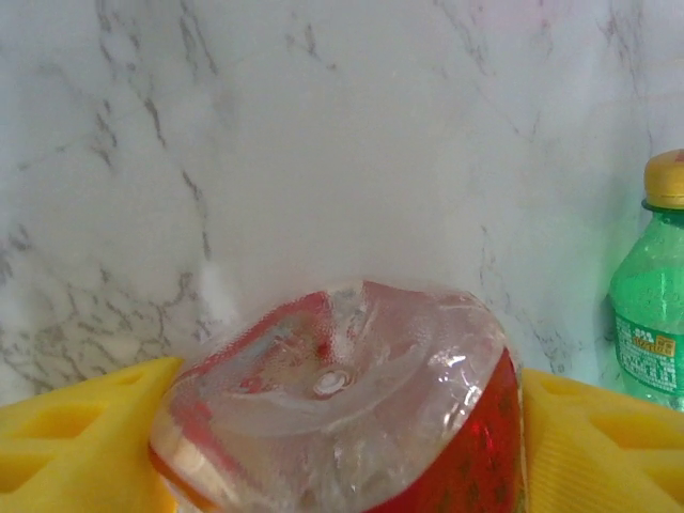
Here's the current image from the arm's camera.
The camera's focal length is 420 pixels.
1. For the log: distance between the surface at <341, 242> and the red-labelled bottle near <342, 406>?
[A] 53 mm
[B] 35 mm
A
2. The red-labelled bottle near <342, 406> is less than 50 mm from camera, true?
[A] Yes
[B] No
B
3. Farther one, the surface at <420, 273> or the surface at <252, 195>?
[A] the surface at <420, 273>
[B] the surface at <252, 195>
A
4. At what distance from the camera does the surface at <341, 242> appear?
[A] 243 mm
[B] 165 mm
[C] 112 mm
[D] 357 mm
C
